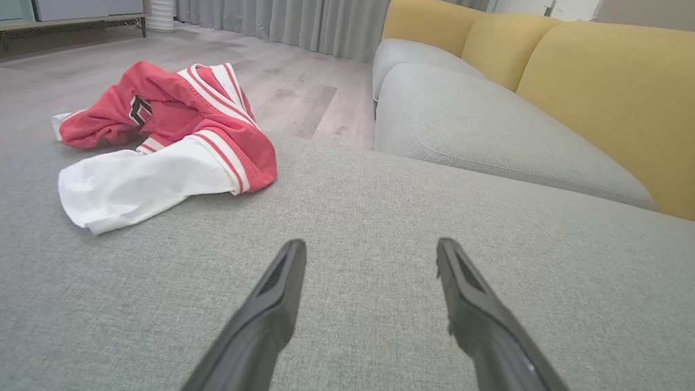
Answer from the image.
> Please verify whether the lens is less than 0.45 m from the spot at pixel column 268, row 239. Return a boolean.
True
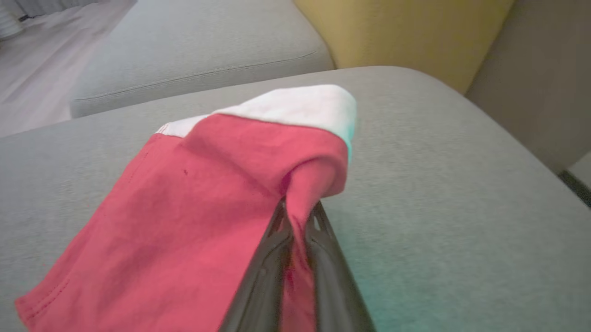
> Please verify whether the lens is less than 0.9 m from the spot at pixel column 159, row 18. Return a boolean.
True
